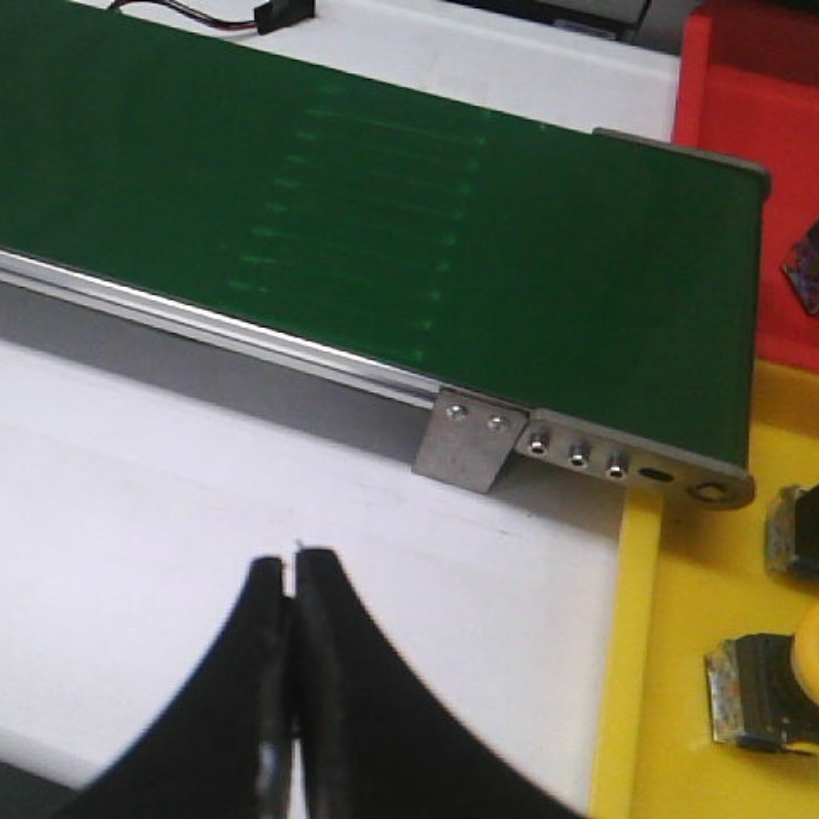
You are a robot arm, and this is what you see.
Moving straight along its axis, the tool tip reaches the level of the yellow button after 119 millimeters.
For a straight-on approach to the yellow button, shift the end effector 158 millimeters to the right and 90 millimeters down.
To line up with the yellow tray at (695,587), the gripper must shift right.
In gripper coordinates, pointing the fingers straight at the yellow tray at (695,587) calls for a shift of 161 millimeters to the right and 125 millimeters down.
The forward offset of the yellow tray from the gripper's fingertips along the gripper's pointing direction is 197 millimeters.
